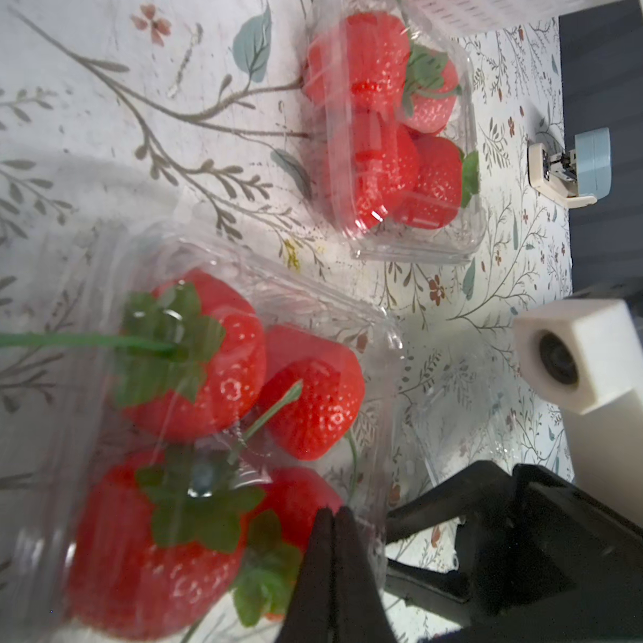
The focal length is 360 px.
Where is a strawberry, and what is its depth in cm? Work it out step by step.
Position in the image: (369, 36)
Edge pixels: (307, 52), (406, 67)
Span in pixels = √((406 - 307)² + (67 - 52)²) = 100 px
Actual span ≈ 3.9 cm
Depth = focal length · actual span / span in pixels = 360 · 3.9 / 100 = 14.0 cm
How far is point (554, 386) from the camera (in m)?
0.121
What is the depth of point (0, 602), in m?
0.083
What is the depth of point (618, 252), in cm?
51.4
